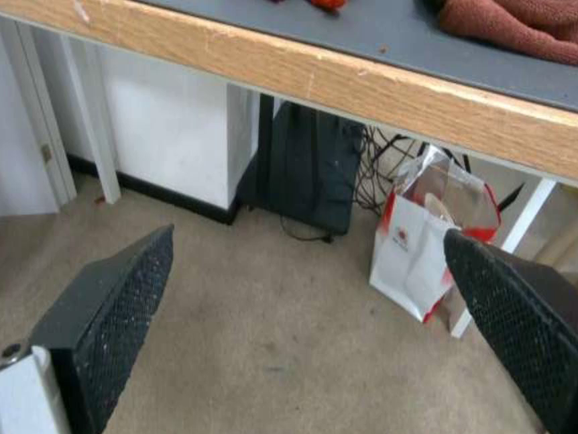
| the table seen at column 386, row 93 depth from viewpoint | 18.6 cm |
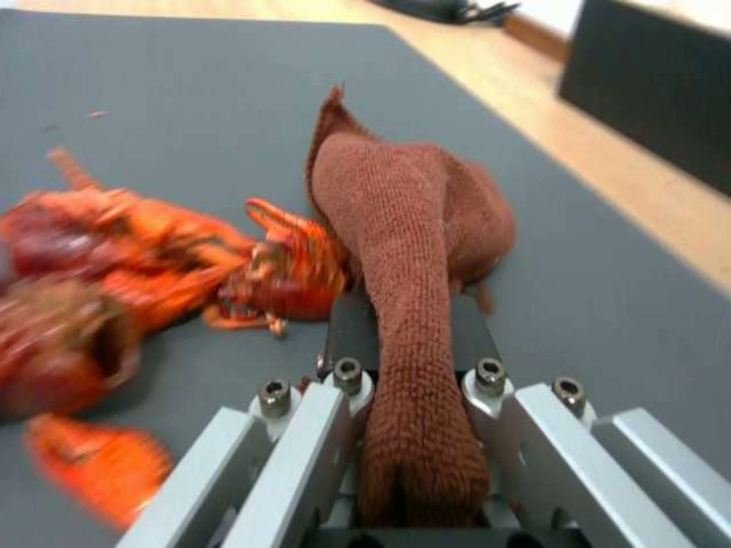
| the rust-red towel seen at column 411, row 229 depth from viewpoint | 11.1 cm |
